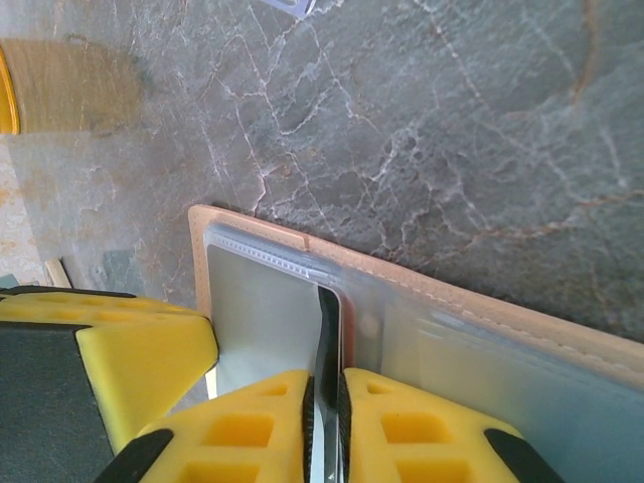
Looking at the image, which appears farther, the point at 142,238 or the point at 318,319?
the point at 142,238

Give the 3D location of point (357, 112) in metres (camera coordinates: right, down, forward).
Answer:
(0.006, -0.026, 0.080)

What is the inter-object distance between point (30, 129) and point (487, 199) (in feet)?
1.381

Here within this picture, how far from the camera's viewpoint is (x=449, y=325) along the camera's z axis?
73 millimetres

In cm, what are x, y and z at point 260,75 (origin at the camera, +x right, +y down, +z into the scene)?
(-1.7, -4.1, 10.0)

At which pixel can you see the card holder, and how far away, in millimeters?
(483, 307), 68 millimeters

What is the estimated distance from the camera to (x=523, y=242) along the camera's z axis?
6.2 cm

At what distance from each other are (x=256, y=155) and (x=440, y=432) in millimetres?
80

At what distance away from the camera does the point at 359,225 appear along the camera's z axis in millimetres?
87

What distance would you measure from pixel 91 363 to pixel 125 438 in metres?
0.022

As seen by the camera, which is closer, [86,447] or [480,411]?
[480,411]

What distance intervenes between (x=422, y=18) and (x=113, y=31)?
15.1cm

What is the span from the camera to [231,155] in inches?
4.65

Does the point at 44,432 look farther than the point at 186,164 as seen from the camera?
No

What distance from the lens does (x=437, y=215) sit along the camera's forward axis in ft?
0.237

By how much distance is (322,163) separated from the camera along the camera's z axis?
3.58 inches

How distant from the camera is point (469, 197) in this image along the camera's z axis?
0.220 ft

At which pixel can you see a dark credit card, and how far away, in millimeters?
(328, 322), 92 millimeters

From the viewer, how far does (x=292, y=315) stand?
10.4 cm
